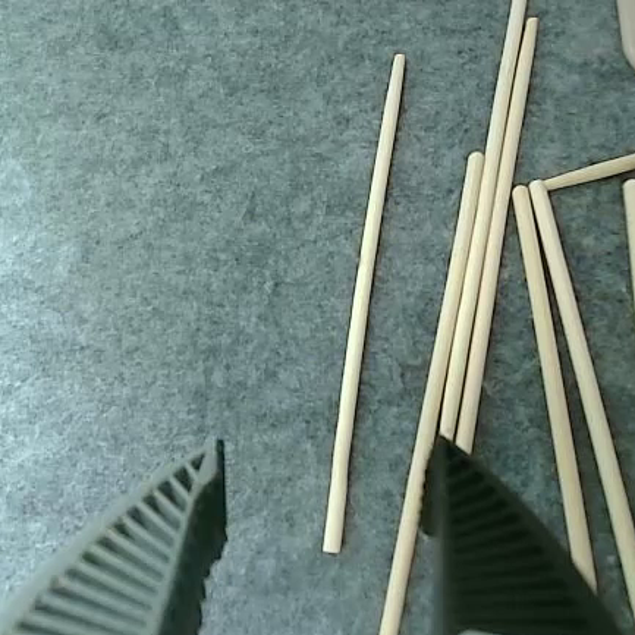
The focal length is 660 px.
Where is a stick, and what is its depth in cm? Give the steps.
Pixel: (390, 113)
Edges: (330, 552), (395, 56)
Span in the image = sqrt((395 - 330)^2 + (552 - 56)^2) = 500 px
Actual span ≈ 19.3 cm
Depth = focal length * actual span / span in the image = 660 * 19.3 / 500 = 25.5 cm
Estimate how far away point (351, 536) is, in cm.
22.3
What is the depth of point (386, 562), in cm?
21.9
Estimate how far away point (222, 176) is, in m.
0.27
